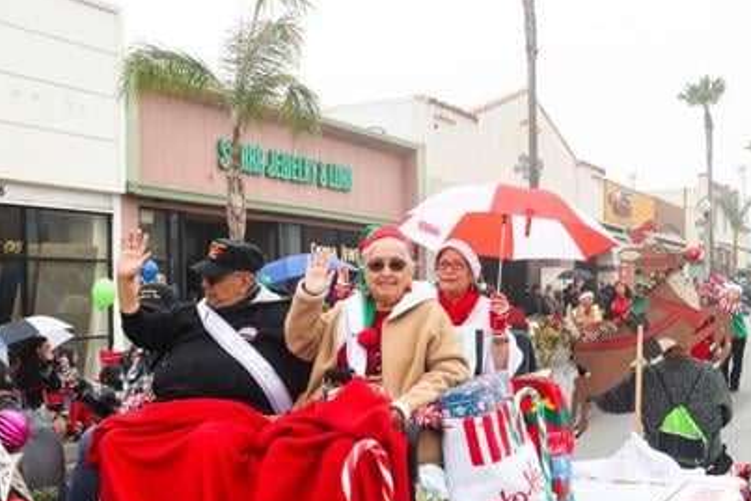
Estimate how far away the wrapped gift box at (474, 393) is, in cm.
379.7
